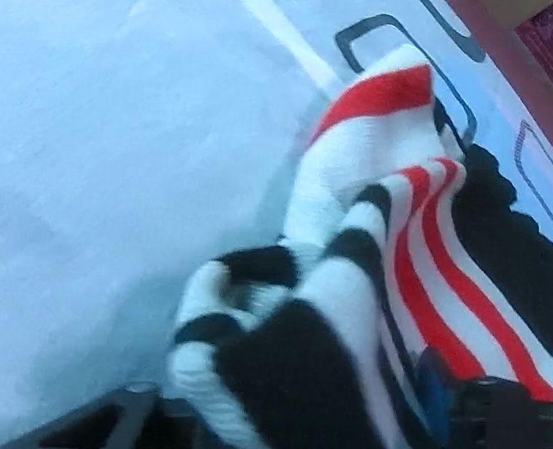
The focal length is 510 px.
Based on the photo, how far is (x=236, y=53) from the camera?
0.194 m

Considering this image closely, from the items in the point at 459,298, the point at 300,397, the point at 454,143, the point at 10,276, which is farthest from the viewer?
the point at 454,143

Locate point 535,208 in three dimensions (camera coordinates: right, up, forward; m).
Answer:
(0.189, 0.013, 0.339)

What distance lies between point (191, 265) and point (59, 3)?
0.097 meters

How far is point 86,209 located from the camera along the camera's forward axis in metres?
0.124

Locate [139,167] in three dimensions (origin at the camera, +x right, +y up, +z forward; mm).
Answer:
(-40, 16, 141)

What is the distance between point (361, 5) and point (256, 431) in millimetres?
286

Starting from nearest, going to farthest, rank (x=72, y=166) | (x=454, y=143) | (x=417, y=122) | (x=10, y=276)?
(x=10, y=276) → (x=72, y=166) → (x=417, y=122) → (x=454, y=143)

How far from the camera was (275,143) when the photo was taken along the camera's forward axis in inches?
7.25

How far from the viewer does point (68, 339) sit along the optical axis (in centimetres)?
10.4

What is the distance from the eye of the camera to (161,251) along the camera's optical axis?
0.134m

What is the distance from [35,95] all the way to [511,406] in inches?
5.46

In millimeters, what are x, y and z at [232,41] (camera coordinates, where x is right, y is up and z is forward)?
(-20, 73, 196)

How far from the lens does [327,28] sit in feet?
0.831

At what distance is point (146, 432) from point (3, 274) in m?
0.050

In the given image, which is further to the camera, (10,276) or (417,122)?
(417,122)

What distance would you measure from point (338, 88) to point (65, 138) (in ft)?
0.460

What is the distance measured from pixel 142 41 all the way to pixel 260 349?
0.125m

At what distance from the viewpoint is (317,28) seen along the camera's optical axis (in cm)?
24.6

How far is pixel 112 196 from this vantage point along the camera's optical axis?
13.1 centimetres

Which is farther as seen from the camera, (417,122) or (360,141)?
(417,122)

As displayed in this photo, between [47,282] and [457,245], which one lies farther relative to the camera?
[457,245]

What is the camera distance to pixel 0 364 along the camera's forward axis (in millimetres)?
92
